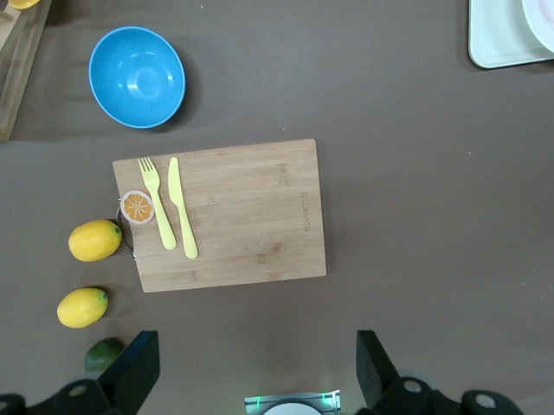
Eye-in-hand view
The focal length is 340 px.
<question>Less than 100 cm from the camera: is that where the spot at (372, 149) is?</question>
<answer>Yes</answer>
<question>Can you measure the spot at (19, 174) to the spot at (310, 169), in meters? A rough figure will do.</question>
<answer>Approx. 0.49 m</answer>
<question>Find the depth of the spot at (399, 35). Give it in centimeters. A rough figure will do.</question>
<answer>Approx. 50 cm</answer>
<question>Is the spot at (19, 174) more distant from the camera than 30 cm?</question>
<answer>Yes</answer>
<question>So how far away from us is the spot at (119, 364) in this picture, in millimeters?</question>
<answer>Approx. 120 mm</answer>
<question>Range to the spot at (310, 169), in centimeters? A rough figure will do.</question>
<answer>Approx. 54 cm</answer>
